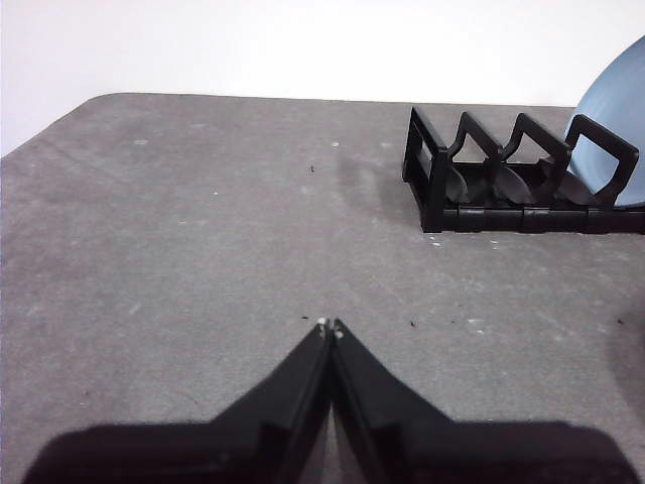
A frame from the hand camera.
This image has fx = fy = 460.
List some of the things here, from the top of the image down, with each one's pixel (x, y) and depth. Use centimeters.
light blue plate: [616, 100]; 47.6 cm
black dish rack: [495, 194]; 44.7 cm

